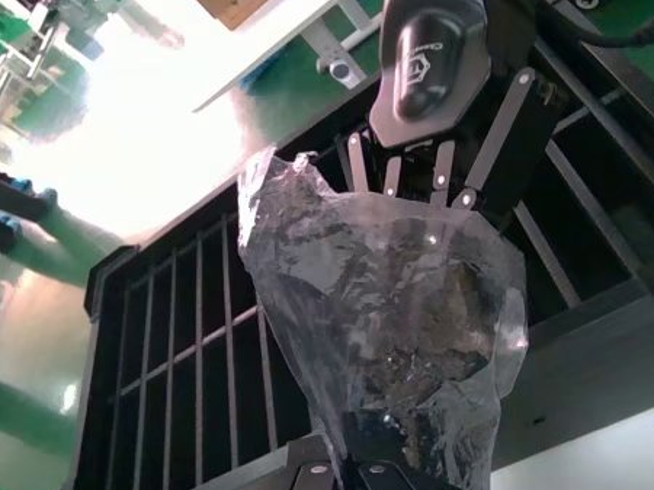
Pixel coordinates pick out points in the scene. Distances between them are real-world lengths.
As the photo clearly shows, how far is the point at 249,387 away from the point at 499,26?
362 mm

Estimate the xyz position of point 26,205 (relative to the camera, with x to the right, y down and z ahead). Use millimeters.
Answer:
(-1830, -238, 3371)

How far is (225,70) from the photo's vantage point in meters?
1.122

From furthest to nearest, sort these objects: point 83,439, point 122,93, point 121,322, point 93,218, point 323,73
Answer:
point 122,93
point 93,218
point 323,73
point 121,322
point 83,439

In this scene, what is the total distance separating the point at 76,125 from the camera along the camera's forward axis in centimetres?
403.1

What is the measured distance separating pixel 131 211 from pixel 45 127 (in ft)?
7.558

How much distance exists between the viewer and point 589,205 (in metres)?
0.367

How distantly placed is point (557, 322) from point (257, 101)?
2.393 metres

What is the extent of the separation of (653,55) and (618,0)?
0.245 metres

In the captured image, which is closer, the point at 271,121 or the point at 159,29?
the point at 271,121

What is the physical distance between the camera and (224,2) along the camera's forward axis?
1.163 metres

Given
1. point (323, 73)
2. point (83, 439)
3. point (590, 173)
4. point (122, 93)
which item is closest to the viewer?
point (590, 173)

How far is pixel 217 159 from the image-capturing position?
2.507 m

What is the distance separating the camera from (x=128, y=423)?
1.844ft

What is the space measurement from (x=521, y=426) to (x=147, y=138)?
3.026 m

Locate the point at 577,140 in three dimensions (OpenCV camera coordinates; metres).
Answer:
(0.182, -0.076, 0.419)

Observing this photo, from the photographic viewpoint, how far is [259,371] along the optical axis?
1.649 feet

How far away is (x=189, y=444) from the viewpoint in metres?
0.503

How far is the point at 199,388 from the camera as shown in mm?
510

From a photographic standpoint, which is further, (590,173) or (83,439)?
(83,439)

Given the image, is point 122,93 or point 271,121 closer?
point 271,121

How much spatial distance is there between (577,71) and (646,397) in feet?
0.791

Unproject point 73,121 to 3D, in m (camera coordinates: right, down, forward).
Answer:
(-1.904, -0.927, 4.144)
